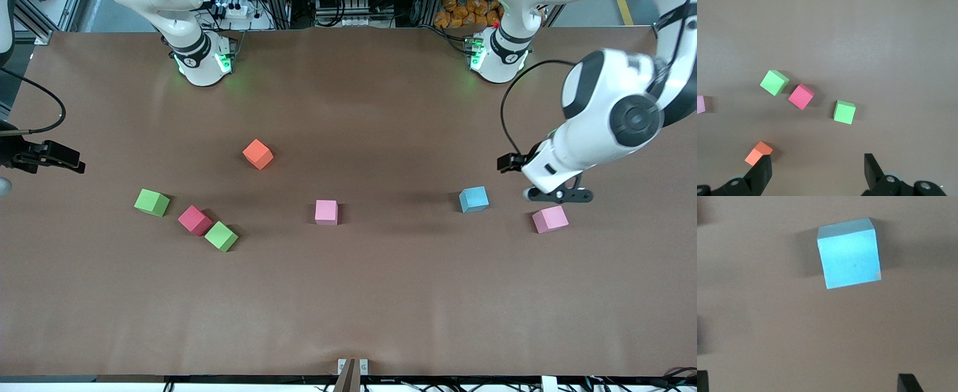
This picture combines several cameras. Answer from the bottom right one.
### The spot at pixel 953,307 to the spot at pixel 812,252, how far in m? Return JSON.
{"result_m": 0.203}

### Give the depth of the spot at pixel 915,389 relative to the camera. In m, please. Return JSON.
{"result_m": 0.136}

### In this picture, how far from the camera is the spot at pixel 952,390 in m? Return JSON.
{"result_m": 0.498}

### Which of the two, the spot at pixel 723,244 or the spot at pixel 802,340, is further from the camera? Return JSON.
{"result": "spot at pixel 802,340"}

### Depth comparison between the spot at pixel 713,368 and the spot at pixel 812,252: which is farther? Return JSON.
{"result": "spot at pixel 713,368"}

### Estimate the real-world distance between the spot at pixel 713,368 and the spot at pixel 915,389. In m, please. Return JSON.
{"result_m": 0.410}

